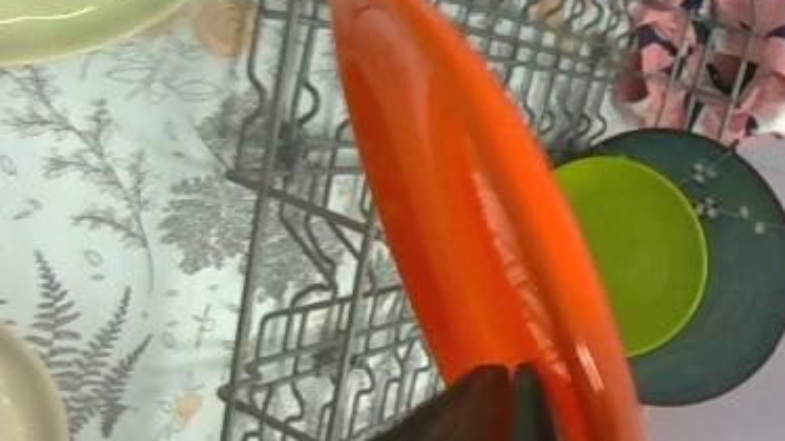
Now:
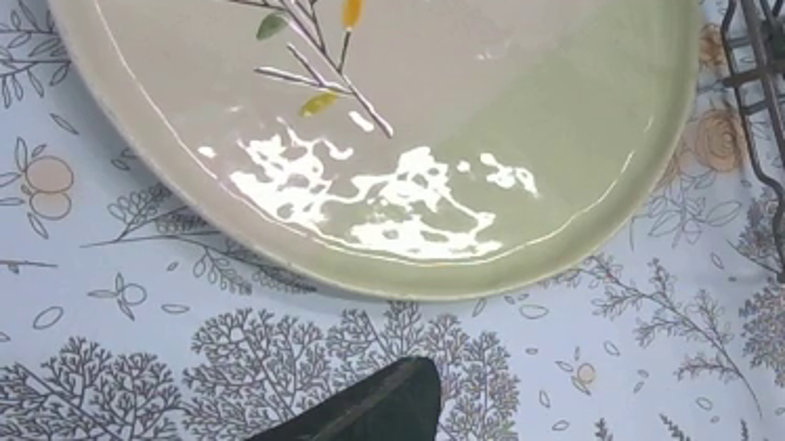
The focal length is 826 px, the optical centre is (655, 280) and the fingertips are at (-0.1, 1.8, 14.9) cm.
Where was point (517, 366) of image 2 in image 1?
out of view
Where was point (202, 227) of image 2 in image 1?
out of view
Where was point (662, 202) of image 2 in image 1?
[136, 50]
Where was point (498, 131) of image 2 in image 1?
out of view
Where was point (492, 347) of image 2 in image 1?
out of view
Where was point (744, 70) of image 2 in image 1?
out of view
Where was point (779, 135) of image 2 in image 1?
[286, 48]
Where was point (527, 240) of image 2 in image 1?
out of view
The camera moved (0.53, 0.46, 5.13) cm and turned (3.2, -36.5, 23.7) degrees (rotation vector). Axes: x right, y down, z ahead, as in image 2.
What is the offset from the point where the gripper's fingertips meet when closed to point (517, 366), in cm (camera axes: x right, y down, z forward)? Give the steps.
Match in image 1: out of view, so can't triangulate
Estimated depth ≈ 29.2 cm
Right of the camera = (x - centre x) × depth / focal length = (517 - 655) × 29.2 / 826 = -4.9 cm
Down from the camera = (y - centre y) × depth / focal length = (366 - 280) × 29.2 / 826 = 3.0 cm
From the fingertips = (right, down, depth) - fingertips = (-4.9, 3.0, 29.2) - (-0.1, 1.8, 14.9) = (-4.8, 1.2, 14.3) cm
If I closed now, would that point be between the fingertips? no
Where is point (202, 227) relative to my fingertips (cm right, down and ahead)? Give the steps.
Match in image 1: out of view, so can't triangulate
Estimated depth ≈ 23.5 cm
Right of the camera = (x - centre x) × depth / focal length = (202 - 655) × 23.5 / 826 = -12.9 cm
Down from the camera = (y - centre y) × depth / focal length = (227 - 280) × 23.5 / 826 = -1.5 cm
From the fingertips = (right, down, depth) - fingertips = (-12.9, -1.5, 23.5) - (-0.1, 1.8, 14.9) = (-12.8, -3.3, 8.6) cm
If I closed now, would that point be between the fingertips? no
